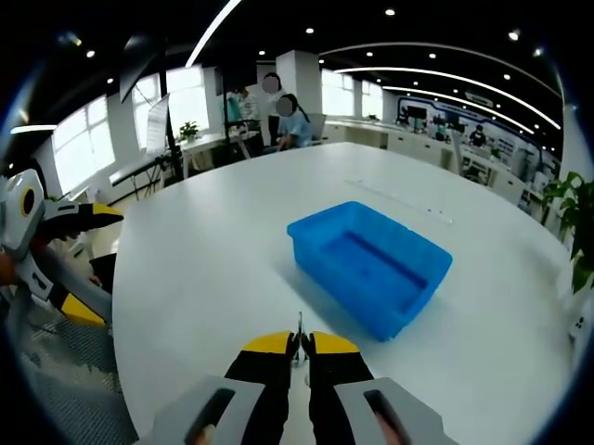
(1) Where along the depth axis is the spot at pixel x=355, y=245, counting from the camera? No need to be exact. Don't use digits.
Solution: Eleven inches.
(2) Tell me which of the spot at pixel x=148, y=280 and the spot at pixel x=256, y=331 sits nearer to the lens.
Solution: The spot at pixel x=256, y=331.
(3) How far does the camera sit from the spot at pixel x=199, y=143? No need to be exact. Don't use digits.
Solution: Seventy-one inches.
